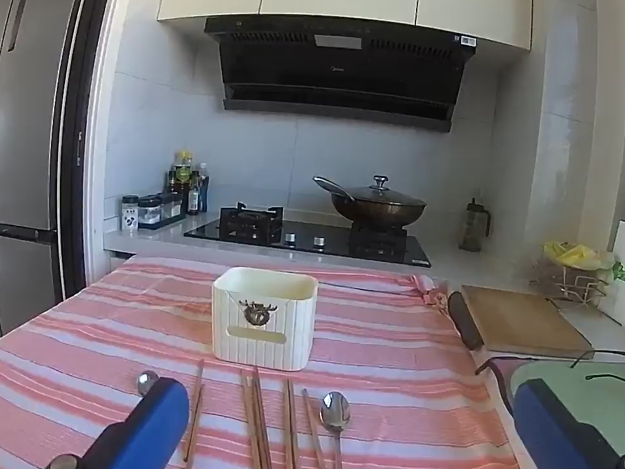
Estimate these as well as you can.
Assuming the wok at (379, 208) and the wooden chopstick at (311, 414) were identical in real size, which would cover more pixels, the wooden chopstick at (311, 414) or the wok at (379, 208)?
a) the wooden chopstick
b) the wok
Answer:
a
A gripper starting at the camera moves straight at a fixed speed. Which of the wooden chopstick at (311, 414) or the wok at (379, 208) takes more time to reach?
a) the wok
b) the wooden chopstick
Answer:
a
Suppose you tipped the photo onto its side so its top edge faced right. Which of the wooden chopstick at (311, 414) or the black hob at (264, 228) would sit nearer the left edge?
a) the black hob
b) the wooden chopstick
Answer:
b
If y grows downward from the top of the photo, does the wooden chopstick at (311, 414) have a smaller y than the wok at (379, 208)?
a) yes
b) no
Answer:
b
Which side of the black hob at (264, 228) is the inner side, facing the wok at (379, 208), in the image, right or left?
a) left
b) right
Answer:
b
